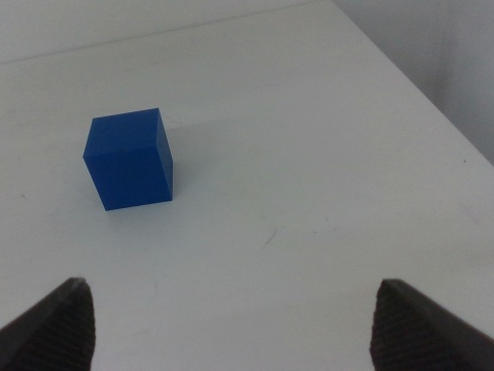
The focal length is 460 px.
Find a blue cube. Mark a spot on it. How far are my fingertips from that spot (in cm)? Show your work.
Where the fingertips would meet: at (231, 313), depth ≈ 11.9 cm
Blue cube: at (129, 160), depth ≈ 31.6 cm
Forward = object depth - fingertip depth = 31.6 - 11.9 = 19.7 cm
Right of the fingertips ≈ -5.8 cm
Down from the fingertips ≈ -5.1 cm
Straight-line distance = √(forward² + right² + down²) = √(19.7² + (-5.8)² + (-5.1)²) = 21.2 cm
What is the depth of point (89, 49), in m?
0.608
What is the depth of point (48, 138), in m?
0.446
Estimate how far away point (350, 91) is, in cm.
42.5
